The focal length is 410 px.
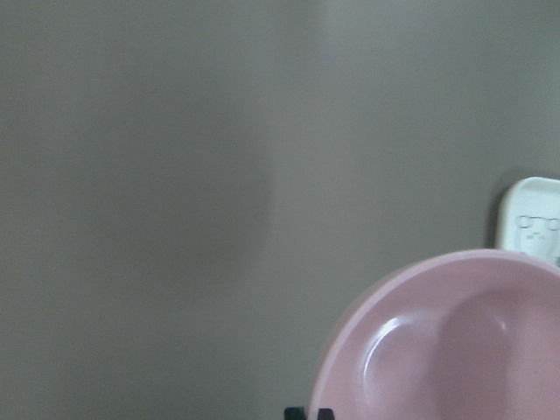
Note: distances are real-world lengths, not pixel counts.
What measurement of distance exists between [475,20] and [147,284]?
1.110ft

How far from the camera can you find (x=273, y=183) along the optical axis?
0.288 meters

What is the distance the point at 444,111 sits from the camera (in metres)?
0.337

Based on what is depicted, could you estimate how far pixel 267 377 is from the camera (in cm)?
29.1

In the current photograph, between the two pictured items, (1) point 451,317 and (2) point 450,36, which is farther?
(2) point 450,36

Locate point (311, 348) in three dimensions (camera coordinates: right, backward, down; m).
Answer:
(0.023, -0.302, 0.101)

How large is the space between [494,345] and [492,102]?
23.6 cm

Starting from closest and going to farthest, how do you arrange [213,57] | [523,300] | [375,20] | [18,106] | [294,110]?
[523,300] → [18,106] → [213,57] → [294,110] → [375,20]

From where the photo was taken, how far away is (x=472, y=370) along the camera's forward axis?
205mm

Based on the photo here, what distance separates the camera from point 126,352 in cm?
25.8

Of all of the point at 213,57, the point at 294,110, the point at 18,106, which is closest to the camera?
the point at 18,106

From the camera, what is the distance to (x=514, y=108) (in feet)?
1.193

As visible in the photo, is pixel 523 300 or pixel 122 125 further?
pixel 122 125

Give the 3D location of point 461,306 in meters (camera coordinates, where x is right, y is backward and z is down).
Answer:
(0.089, -0.201, 0.046)

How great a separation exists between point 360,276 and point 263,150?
4.81 inches

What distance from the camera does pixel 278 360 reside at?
0.294 metres

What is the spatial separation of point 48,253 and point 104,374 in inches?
3.27

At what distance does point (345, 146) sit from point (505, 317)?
0.525 feet

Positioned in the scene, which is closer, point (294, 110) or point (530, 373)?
point (530, 373)

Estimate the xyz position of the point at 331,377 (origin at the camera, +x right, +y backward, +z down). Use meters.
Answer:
(0.023, -0.188, 0.076)

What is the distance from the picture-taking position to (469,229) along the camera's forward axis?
1.151ft

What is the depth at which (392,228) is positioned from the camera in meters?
0.324

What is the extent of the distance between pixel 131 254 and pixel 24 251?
0.059 meters
